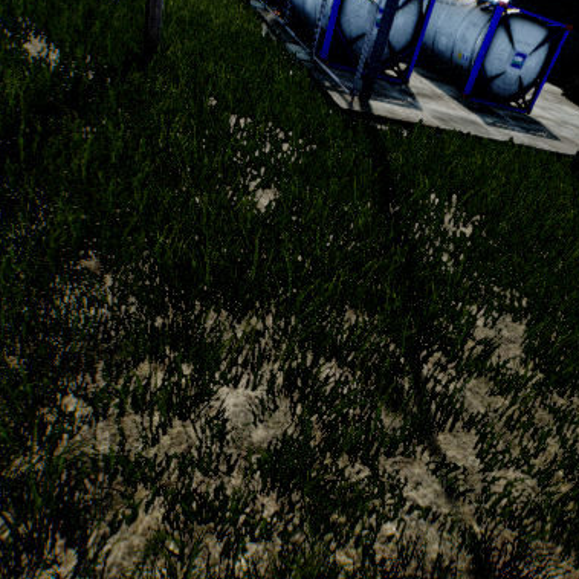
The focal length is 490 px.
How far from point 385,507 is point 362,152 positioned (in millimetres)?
6671

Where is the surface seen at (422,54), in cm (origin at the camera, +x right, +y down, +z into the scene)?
(538, -950, 1859)

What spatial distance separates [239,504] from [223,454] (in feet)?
1.01

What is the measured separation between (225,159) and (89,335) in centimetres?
350

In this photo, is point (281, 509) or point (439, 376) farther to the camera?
point (439, 376)

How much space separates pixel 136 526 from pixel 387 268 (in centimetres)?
334

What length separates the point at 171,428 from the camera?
356 cm

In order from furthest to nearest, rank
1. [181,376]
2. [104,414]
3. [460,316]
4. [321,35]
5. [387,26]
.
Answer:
[321,35] → [387,26] → [460,316] → [181,376] → [104,414]

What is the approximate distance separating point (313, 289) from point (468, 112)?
11663 mm

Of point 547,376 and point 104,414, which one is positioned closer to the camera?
point 104,414

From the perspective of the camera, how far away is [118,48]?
8.94 metres

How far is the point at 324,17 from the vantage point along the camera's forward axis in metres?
13.8

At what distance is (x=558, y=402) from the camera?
450 cm

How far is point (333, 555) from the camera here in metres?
2.84

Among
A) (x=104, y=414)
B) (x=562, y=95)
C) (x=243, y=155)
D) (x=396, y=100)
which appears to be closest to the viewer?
(x=104, y=414)

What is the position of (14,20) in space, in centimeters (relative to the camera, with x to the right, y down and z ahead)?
(-485, -487, 941)

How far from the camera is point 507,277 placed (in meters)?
6.07

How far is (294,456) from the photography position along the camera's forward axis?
318cm

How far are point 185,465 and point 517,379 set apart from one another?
302 cm

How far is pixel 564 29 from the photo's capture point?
14.5 meters

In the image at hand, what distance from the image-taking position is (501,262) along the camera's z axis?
20.8 feet

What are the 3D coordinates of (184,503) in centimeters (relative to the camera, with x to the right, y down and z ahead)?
(-55, 117, 290)

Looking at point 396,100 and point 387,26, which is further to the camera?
point 396,100
